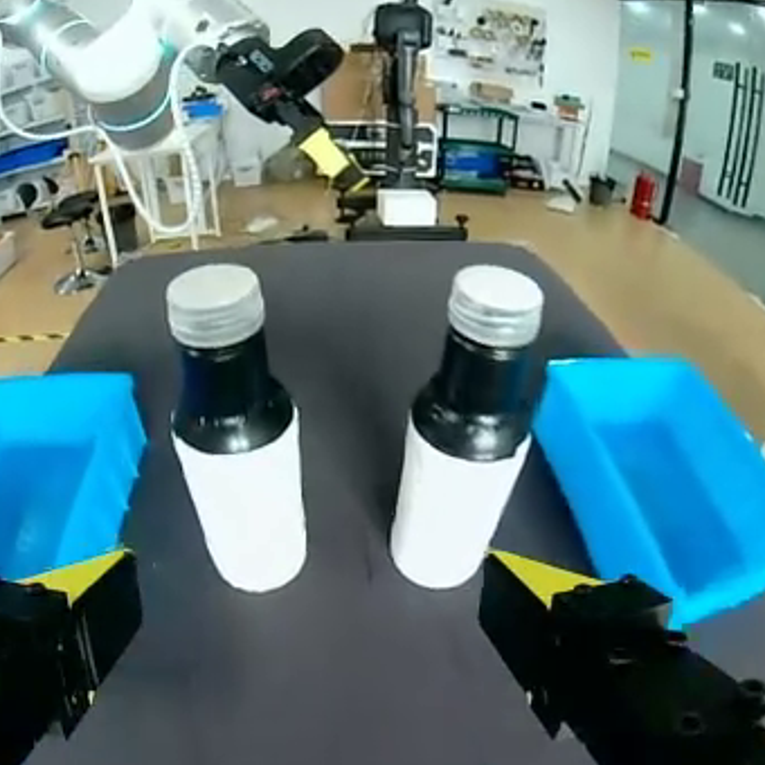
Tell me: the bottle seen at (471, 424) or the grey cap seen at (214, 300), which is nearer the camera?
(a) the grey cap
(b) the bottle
a
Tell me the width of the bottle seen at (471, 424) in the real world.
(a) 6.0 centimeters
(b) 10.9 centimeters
a
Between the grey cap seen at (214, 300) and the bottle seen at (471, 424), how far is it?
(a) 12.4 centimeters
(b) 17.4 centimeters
a
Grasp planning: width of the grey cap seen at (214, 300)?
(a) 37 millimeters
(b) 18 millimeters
a
